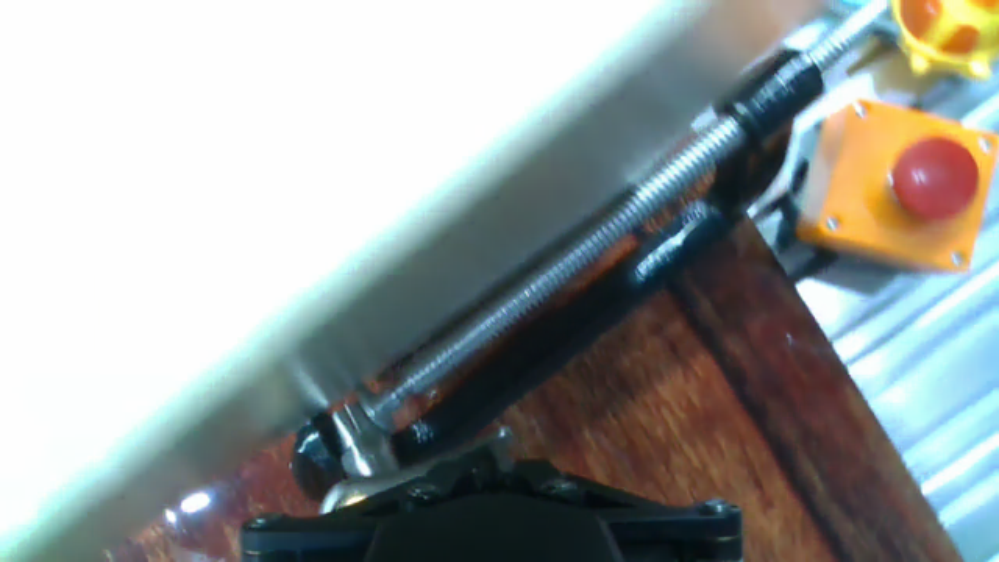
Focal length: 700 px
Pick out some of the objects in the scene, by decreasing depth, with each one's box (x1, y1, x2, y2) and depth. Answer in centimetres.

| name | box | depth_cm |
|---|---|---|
| black metal bar | [392, 126, 790, 465] | 37.4 |
| orange emergency stop button | [890, 137, 979, 222] | 33.5 |
| metal threaded rod | [361, 0, 888, 431] | 29.6 |

